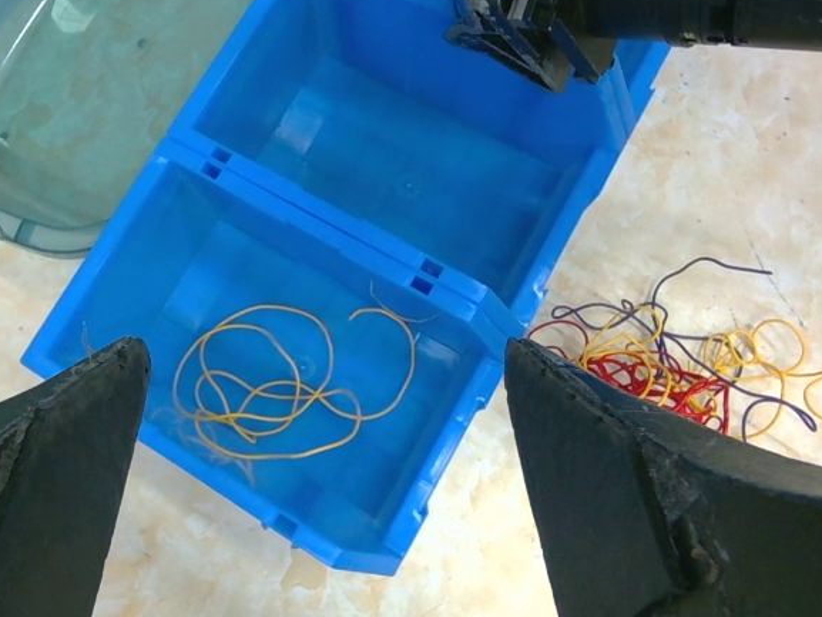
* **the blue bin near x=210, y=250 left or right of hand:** left
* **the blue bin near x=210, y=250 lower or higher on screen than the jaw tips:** higher
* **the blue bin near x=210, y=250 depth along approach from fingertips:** 9 inches
